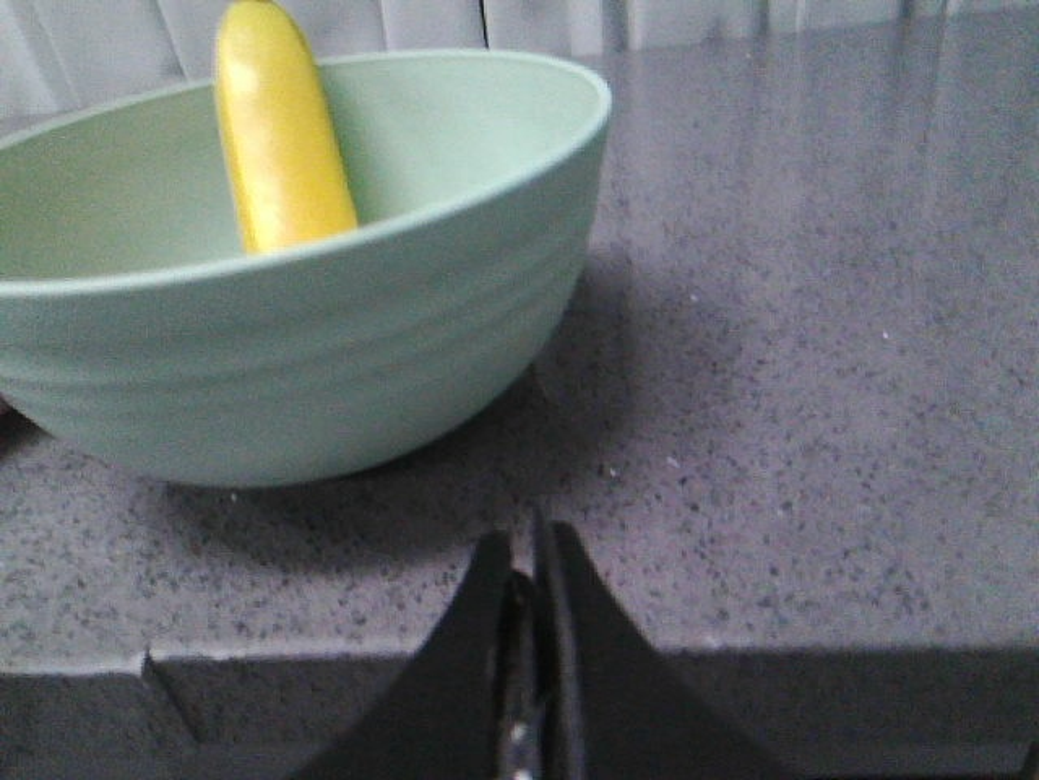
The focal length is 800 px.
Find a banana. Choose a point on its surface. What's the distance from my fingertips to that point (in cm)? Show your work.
Where the fingertips would meet: pixel (534, 591), depth ≈ 11.7 cm
Banana: pixel (283, 158), depth ≈ 27.1 cm
Forward = object depth - fingertip depth = 27.1 - 11.7 = 15.4 cm
Right of the fingertips ≈ -8.1 cm
Down from the fingertips ≈ -10.4 cm
Straight-line distance = sqrt(forward^2 + right^2 + down^2) = sqrt(15.4^2 + (-8.1)^2 + (-10.4)^2) = 20.3 cm
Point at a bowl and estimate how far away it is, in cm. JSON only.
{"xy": [192, 361], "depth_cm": 16.7}
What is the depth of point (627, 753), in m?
0.064
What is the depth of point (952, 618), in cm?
17.9
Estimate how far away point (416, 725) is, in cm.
6.9
